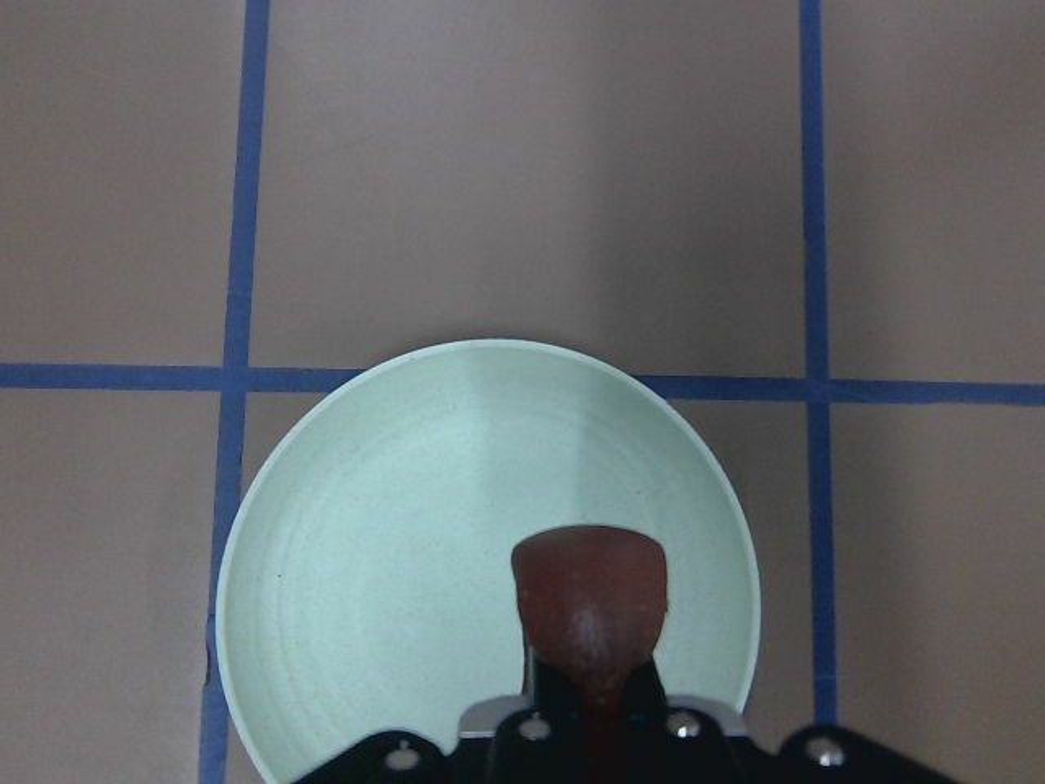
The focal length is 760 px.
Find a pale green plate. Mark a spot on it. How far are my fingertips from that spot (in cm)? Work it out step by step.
Where the fingertips would meet: at (585, 665), depth ≈ 16.0 cm
Pale green plate: at (368, 619), depth ≈ 29.4 cm
Ahead = object depth - fingertip depth = 29.4 - 16.0 = 13.4 cm
Right of the fingertips ≈ -7.5 cm
Down from the fingertips ≈ 3.1 cm
Total distance = sqrt(ahead^2 + right^2 + down^2) = sqrt(13.4^2 + (-7.5)^2 + 3.1^2) = 15.7 cm
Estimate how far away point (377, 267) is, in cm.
31.1
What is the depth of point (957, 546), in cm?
31.8
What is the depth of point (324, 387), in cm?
30.4
